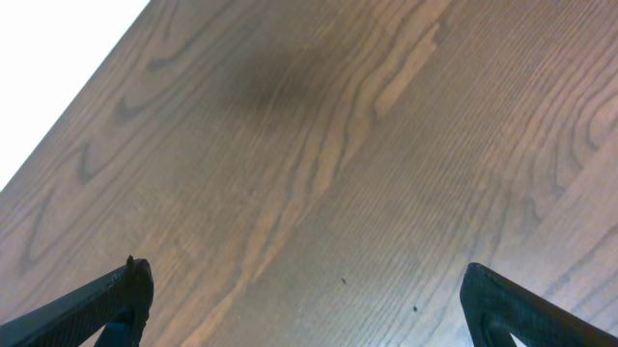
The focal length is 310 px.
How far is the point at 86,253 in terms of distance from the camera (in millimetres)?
383

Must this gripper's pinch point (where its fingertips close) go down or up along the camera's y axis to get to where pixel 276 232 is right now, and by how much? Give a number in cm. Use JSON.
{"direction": "down", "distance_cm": 3.1}

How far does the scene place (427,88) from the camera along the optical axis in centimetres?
33.3

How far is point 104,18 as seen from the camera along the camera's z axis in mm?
392

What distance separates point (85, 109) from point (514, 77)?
1.702 feet

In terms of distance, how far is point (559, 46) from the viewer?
313 millimetres

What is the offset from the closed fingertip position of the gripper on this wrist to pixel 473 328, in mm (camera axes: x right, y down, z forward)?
(48, 10, -5)

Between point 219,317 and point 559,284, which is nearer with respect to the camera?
point 559,284

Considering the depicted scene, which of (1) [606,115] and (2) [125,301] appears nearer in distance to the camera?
(2) [125,301]

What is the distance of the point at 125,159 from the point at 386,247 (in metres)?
0.332

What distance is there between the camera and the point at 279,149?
355 mm

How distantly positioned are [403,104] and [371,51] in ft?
0.237

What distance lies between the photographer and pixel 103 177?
15.54 inches

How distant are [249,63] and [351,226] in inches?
9.01

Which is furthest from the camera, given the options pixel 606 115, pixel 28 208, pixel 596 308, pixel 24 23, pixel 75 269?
pixel 28 208

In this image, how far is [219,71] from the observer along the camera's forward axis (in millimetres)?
386

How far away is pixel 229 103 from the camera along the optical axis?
14.83 inches

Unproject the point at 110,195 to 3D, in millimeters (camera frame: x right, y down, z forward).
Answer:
(-245, 29, 389)

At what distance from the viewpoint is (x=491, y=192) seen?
30.5cm

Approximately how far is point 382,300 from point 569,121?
251 mm

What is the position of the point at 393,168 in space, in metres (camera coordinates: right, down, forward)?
(0.091, -0.004, 0.327)

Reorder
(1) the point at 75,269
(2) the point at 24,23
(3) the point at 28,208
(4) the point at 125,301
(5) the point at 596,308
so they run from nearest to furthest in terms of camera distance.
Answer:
(4) the point at 125,301 < (5) the point at 596,308 < (2) the point at 24,23 < (1) the point at 75,269 < (3) the point at 28,208

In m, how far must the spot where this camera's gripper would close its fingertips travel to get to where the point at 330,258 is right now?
0.238

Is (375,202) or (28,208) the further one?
(28,208)

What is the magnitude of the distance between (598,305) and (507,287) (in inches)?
11.85

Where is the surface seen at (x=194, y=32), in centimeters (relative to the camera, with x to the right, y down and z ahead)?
(-14.4, -18.1, 40.3)

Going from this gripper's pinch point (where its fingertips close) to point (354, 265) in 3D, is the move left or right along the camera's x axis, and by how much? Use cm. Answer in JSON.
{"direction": "right", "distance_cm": 5.0}
